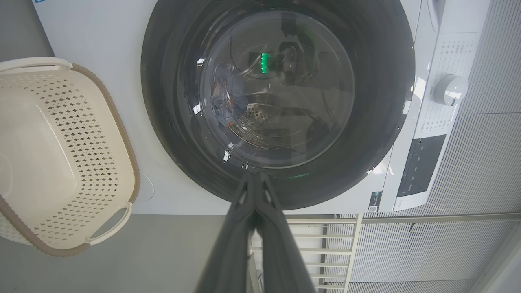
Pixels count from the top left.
**If you kept only the pixel columns with index above width / 2, would the basket at (69, 173) still be visible? Answer in JSON.**
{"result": "no"}

**To fix the centring error on the round knob at (451, 88), should the camera be rotated right or left? Answer in JSON.**
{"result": "right"}

**Which image half, right or left, should the arm drop a lid in so it is on the other side from the round knob at (451, 88)? Answer in JSON.**
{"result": "left"}

